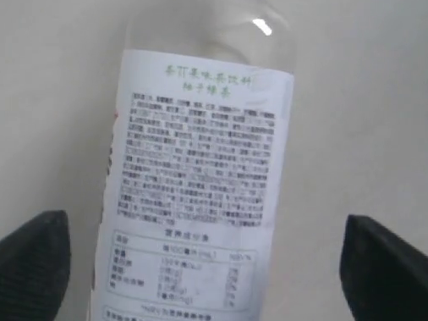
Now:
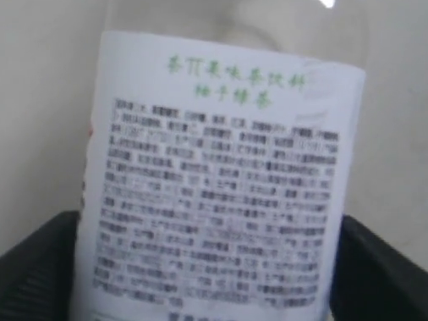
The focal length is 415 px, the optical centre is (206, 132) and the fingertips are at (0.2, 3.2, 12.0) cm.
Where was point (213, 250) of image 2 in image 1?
[195, 188]
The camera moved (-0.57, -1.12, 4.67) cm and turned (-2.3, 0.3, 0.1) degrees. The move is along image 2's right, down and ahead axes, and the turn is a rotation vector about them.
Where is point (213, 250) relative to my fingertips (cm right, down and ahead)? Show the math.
Same point in image 1: (195, 188)
Lens distortion: small
Without the rotation = (195, 188) rotated by (2.3, -0.3, -0.1) degrees = (193, 171)
Disparity in y = 171 − 250 = -79 px
Pixels from centre = 171 − 132 = 39 px
Depth = (focal length × move down − pixels from centre × move ahead) ÷ disparity = (415 × (-1.12) − 39 × 4.67) ÷ (-79) = (-464.8 − 182.13) ÷ (-79) = -646.93 ÷ (-79) = 8.2 cm
Right of the camera = (x − centre x) × depth ÷ focal length = (213 − 206) × 8.2 ÷ 415 = 0.1 cm
Down from the camera = (y − centre y) × depth ÷ focal length = (250 − 132) × 8.2 ÷ 415 = 2.3 cm
From the fingertips = (right, down, depth) − fingertips = (0.1, 2.3, 8.2) − (0.2, 3.2, 12.0) = (-0.1, -0.9, -3.8) cm
Between the fingers? no
